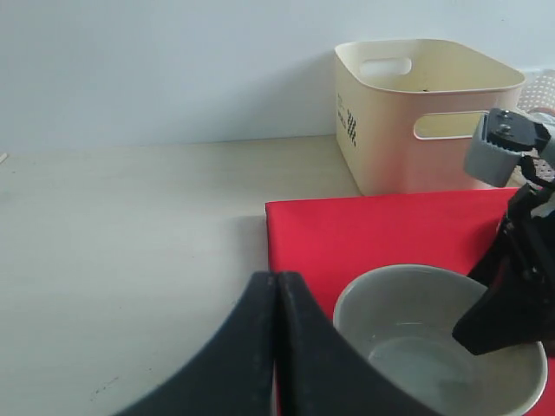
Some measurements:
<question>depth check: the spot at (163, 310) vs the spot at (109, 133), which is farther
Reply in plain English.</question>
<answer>The spot at (109, 133).</answer>
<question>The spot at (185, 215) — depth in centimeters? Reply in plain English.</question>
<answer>The depth is 49 centimeters.</answer>
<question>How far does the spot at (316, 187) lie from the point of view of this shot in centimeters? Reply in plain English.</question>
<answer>54 centimeters or so.</answer>
